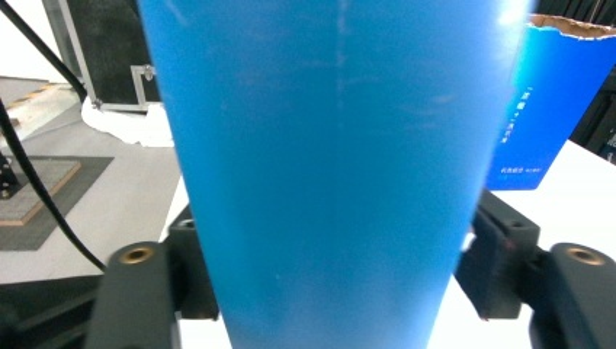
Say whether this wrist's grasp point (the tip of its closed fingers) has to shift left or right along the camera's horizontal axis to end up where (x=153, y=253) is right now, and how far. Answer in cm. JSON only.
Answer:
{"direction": "left", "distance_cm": 4.2}

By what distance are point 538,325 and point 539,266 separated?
12 millimetres

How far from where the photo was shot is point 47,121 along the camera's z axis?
6.722 ft

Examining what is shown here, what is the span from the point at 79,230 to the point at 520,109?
4.901 ft

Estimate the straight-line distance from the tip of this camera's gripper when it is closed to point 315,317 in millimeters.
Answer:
60

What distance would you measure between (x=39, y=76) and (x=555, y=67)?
11.739 ft

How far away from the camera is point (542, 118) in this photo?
29.6 centimetres

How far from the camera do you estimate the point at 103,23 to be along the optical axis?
174.5 centimetres

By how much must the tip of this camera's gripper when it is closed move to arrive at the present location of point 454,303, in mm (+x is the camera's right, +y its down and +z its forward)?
(92, 83, 105)

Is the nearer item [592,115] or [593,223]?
[593,223]

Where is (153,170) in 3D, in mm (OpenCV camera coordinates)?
(-800, -17, 1634)

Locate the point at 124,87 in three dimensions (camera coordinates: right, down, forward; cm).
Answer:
(-113.4, -53.3, 194.2)

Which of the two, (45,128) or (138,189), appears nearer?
(138,189)

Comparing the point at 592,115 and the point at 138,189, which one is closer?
the point at 138,189

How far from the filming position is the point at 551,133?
1.006 ft

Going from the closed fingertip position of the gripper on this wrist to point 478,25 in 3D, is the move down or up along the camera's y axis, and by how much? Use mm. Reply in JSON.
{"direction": "up", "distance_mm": 28}

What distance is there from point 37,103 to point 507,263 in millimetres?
2987

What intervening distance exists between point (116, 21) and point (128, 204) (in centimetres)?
107.7

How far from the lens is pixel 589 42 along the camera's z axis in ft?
0.844

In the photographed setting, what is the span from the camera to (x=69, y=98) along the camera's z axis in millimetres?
2370

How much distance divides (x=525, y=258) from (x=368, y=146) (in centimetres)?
5.8

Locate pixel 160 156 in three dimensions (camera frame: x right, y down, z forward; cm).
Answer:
(-82.5, -10.0, 176.7)

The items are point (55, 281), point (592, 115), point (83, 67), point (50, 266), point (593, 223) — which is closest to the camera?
point (593, 223)

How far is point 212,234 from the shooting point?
0.053 meters

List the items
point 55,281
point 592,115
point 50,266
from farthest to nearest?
1. point 592,115
2. point 50,266
3. point 55,281

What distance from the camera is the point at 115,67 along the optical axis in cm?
186.9

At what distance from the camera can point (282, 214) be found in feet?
0.149
